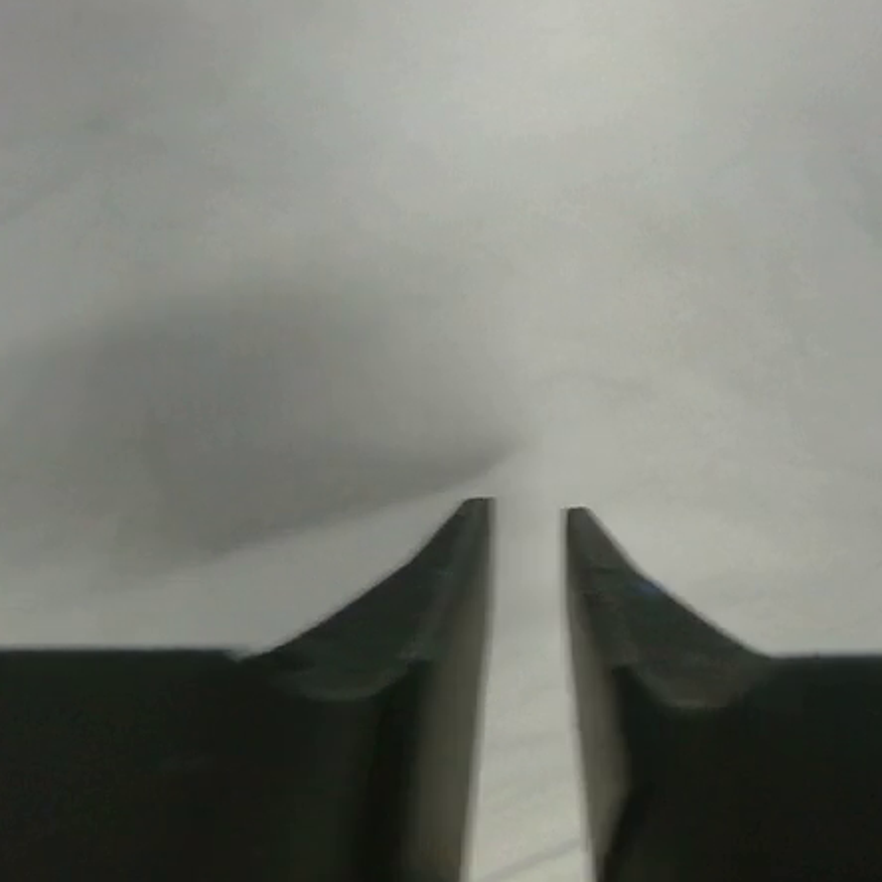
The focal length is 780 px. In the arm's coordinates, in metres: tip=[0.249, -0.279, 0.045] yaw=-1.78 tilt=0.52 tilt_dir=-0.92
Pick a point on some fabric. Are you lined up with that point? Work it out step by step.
Fabric: pixel (771, 257)
Spot straight below the gripper: (483, 455)
Gap right in the picture ≈ 0.066 m
Gap up in the picture ≈ 0.039 m
Picture right, in the arm's axes = (cos(yaw), sin(yaw)) = (cos(-1.78), sin(-1.78)) = (-0.208, -0.978)
Picture up, in the arm's axes = (-sin(yaw), cos(yaw)) = (0.978, -0.208)
Move = gap right · picture right + gap up · picture up = 0.066 · (-0.208, -0.978) + 0.039 · (0.978, -0.208) = (0.024, -0.073) m
New position = tip + move = (0.249, -0.279) + (0.024, -0.073) = (0.273, -0.352) m
Distance to move = √(0.024² + (-0.073)²) = 0.077 m
Lined up (within 0.02 m)? 0.077 ≥ 0.02, so no
